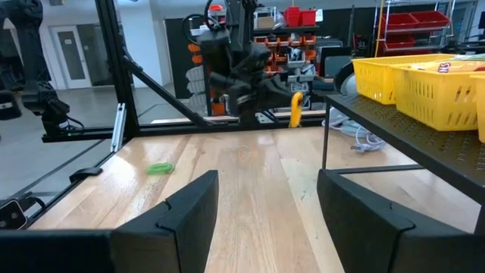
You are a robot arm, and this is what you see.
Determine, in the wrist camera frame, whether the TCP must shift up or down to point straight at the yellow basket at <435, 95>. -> up
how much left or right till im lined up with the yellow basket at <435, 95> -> right by 17.1 centimeters
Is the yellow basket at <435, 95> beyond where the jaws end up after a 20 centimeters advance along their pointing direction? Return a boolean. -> false
